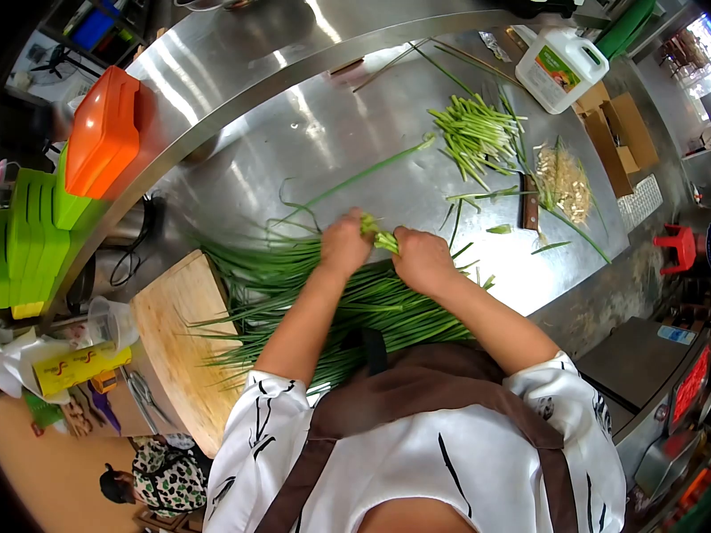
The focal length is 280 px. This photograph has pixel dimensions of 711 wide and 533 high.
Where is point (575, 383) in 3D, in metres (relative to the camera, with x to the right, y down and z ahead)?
(0.247, 0.133, 0.214)

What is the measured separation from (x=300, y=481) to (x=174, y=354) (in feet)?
1.828

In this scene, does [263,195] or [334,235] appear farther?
[263,195]

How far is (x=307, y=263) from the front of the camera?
0.519 metres

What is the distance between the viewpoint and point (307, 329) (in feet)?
1.180

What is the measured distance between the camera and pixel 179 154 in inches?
10.31

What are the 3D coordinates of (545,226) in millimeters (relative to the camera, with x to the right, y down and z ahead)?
(402, -87, 477)

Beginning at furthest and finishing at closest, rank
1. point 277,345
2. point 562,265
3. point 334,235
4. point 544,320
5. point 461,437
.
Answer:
point 544,320 → point 562,265 → point 334,235 → point 277,345 → point 461,437

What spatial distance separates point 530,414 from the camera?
0.190 metres

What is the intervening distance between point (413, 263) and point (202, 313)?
0.460m

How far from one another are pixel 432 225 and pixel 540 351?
0.977 ft

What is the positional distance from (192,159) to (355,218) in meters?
0.481

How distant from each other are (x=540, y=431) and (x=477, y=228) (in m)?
0.396

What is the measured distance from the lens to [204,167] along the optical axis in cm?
56.2

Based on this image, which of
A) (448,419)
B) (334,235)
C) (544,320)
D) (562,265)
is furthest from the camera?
(544,320)

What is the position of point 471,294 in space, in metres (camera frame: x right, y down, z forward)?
(0.151, 0.036, 0.335)

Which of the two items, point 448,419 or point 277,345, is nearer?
point 448,419

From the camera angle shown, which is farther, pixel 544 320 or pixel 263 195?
pixel 544 320

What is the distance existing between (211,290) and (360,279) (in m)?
0.316

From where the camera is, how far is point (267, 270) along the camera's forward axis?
0.531m

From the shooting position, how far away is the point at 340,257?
409 mm

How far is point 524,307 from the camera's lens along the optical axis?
0.483 meters

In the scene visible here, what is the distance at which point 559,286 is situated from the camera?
475 millimetres
